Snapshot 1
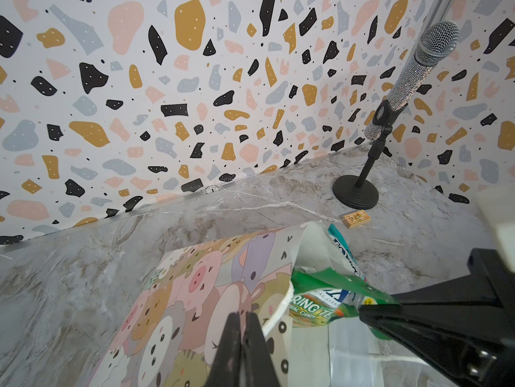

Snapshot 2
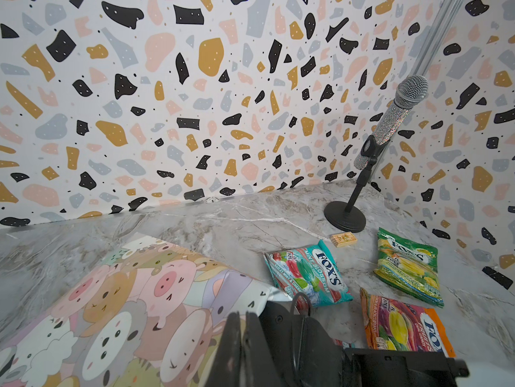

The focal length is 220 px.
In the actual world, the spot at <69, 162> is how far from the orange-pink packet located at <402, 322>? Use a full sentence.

Measured in 3D, the distance from the spot at <69, 162> to the orange-pink packet located at <402, 322> is 71.1cm.

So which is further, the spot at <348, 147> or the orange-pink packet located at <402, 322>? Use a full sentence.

Comparing how far the spot at <348, 147> and the orange-pink packet located at <402, 322> are from the camera, the farther is the spot at <348, 147>.

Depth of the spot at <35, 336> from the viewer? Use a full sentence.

From where the picture was taken, the spot at <35, 336> is about 18.5cm away.

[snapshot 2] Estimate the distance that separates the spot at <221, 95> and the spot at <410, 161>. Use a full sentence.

The distance separating the spot at <221, 95> and the spot at <410, 161> is roughly 65.1cm.

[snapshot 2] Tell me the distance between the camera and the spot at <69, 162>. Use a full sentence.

The distance from the camera to the spot at <69, 162> is 44.2cm.

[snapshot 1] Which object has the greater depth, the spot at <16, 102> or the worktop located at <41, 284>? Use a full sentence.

Of the spot at <16, 102> and the worktop located at <41, 284>, the one farther from the camera is the worktop located at <41, 284>.

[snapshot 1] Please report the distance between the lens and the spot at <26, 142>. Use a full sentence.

The distance from the camera to the spot at <26, 142> is 35.2cm.

